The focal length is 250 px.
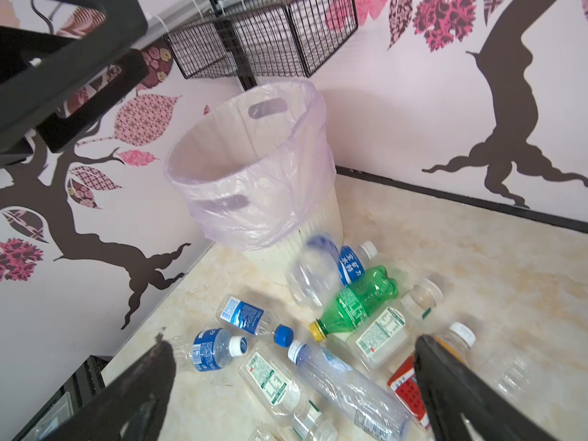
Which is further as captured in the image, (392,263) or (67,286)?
(67,286)

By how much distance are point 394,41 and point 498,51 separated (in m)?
0.155

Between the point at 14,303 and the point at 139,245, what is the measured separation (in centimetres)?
22.7

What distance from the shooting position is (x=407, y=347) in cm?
39.3

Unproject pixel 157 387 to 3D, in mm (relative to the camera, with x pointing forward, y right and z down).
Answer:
(85, -46, 52)

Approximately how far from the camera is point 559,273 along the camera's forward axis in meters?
0.382

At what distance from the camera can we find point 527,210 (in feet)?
1.542

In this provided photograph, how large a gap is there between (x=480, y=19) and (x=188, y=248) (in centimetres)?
77.1

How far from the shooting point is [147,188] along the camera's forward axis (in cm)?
59.8

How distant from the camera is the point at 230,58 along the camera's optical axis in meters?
0.623

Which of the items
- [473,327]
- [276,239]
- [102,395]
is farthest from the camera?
[473,327]

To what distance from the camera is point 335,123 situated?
2.059 feet

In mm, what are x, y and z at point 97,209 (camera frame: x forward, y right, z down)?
(537, -430, -23)

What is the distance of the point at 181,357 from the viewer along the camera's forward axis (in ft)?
1.497

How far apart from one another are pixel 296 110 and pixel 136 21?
37.9 cm

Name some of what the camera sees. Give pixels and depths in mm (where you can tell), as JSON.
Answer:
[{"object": "yellow-capped green bottle", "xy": [363, 301], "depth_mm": 404}, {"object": "blurred clear bottle", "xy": [314, 267]}, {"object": "orange-red bottle", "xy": [403, 390], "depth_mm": 318}]

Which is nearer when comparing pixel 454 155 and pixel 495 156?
pixel 495 156

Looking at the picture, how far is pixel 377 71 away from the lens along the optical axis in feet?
1.564
